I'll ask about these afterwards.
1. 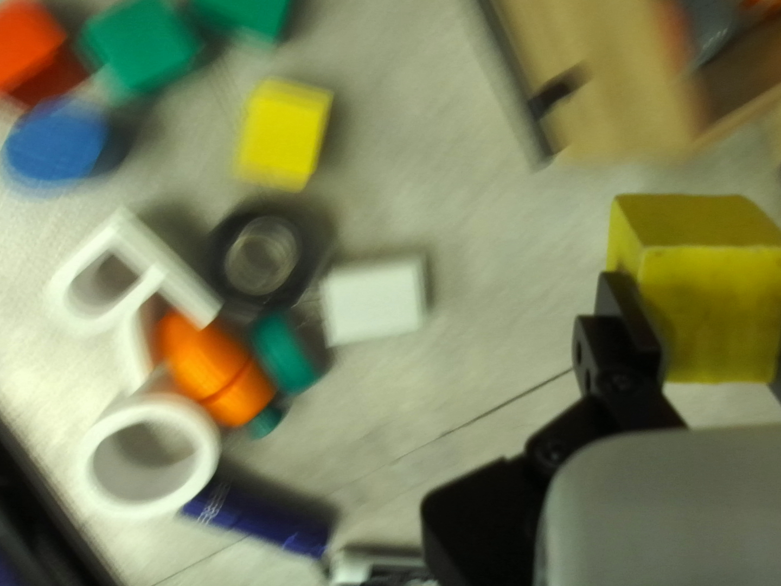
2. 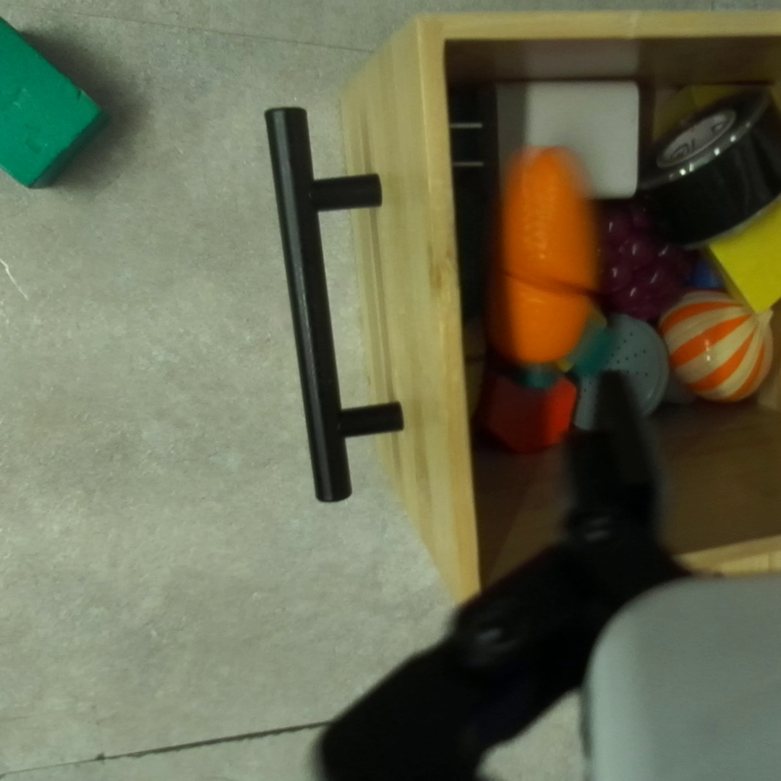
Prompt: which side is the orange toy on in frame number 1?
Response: Left.

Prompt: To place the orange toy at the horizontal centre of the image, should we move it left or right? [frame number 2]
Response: Left.

